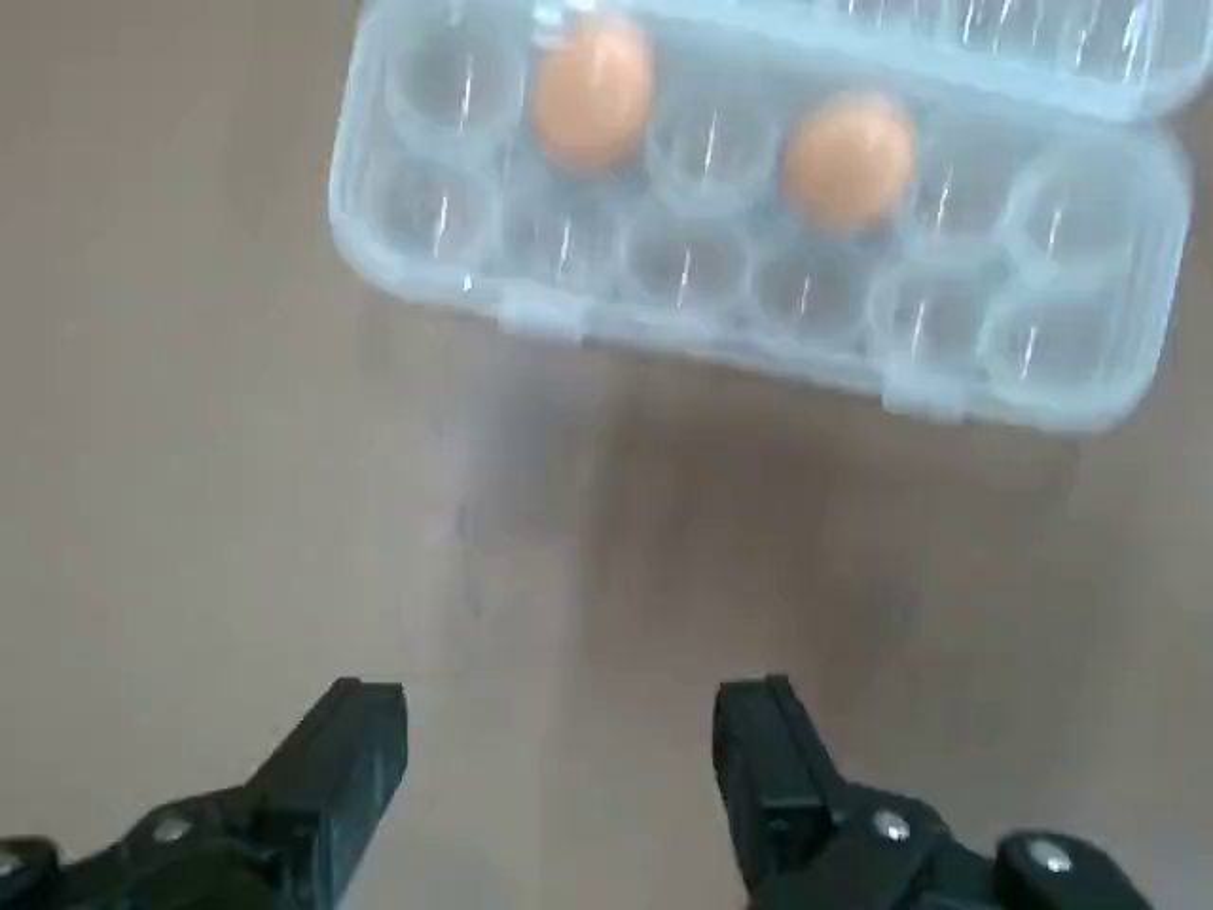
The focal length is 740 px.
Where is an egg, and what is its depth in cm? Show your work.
Location: (592, 99)
Edge pixels: (533, 92), (652, 92)
Size in pixels = 652 - 533 = 119 px
Real size ≈ 4.1 cm
Distance = focal length * real size / size in pixels = 740 * 4.1 / 119 = 25.5 cm
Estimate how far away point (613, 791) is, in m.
0.306
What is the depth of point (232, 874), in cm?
8.0
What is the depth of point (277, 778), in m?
0.098
